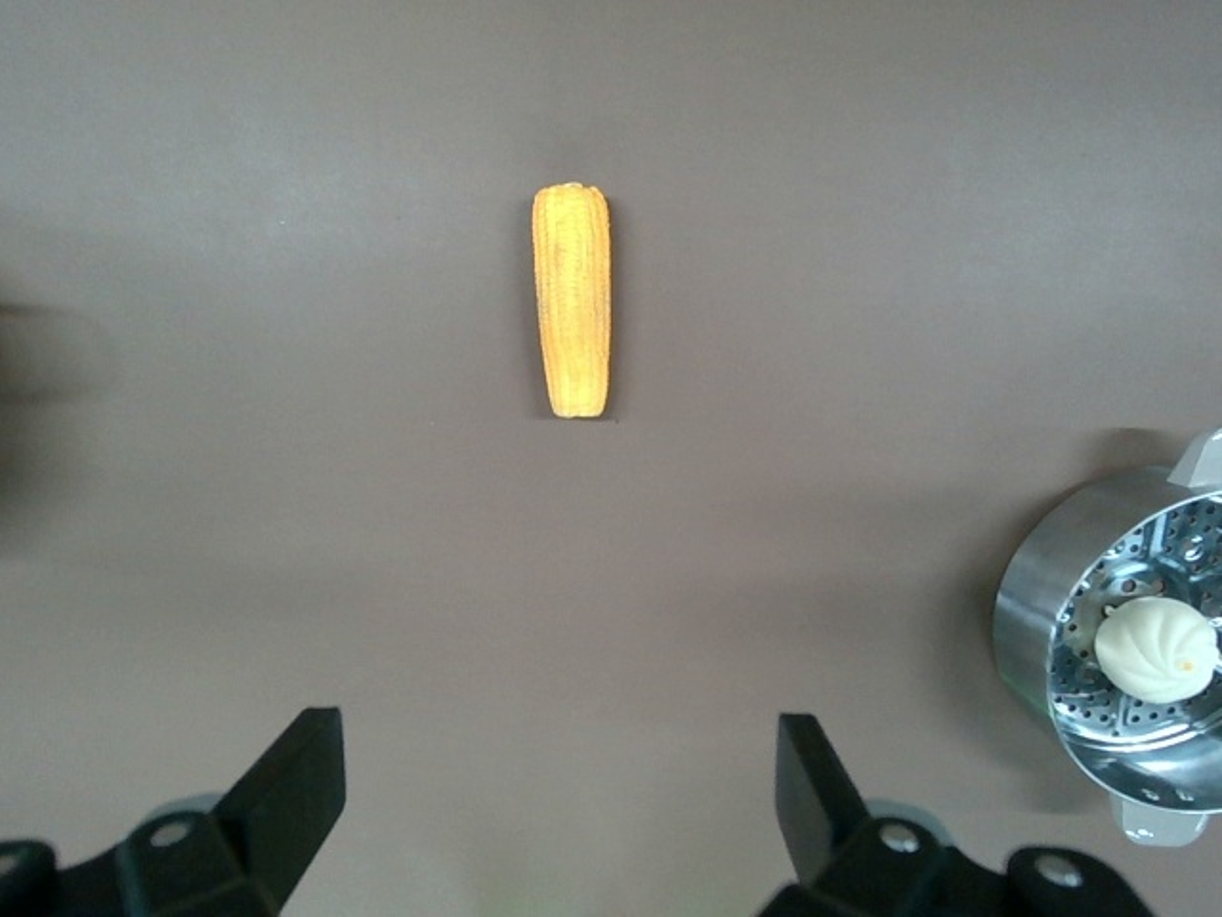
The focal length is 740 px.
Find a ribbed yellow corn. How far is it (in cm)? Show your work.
Position in the image: (569, 224)
Endpoints: (568, 184), (579, 415)
Apparent size = √((579 - 568)² + (415 - 184)²) = 231 px
Physical size ≈ 15.1 cm
Depth = focal length × physical size / apparent size = 740 × 15.1 / 231 = 48.4 cm
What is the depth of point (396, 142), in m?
0.505
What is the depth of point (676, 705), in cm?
59.2
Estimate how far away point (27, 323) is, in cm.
53.0
